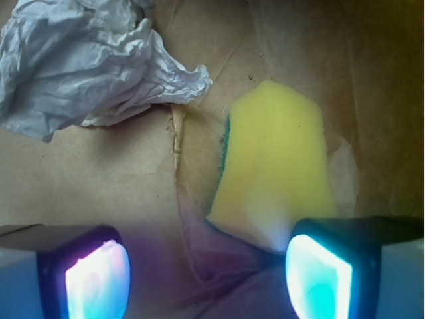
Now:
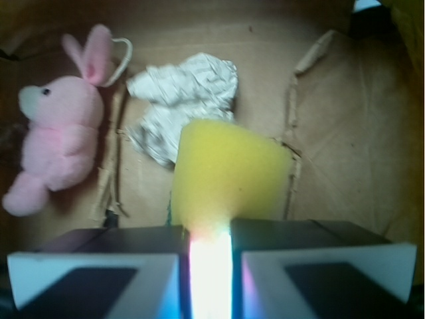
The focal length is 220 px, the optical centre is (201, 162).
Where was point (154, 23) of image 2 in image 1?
out of view
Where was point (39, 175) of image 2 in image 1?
out of view
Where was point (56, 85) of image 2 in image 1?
out of view
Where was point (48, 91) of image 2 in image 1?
out of view
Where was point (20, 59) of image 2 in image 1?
out of view
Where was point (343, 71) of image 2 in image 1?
out of view
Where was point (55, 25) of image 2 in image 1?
out of view
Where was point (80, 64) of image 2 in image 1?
out of view
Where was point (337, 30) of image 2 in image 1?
out of view
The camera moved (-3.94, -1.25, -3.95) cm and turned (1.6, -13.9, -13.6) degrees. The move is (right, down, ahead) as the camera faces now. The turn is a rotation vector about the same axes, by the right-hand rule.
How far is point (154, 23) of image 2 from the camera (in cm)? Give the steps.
In image 1: out of view, so can't triangulate
Depth: about 14.2 cm
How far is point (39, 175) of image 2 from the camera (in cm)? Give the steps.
In image 1: out of view, so can't triangulate
Depth: about 11.0 cm
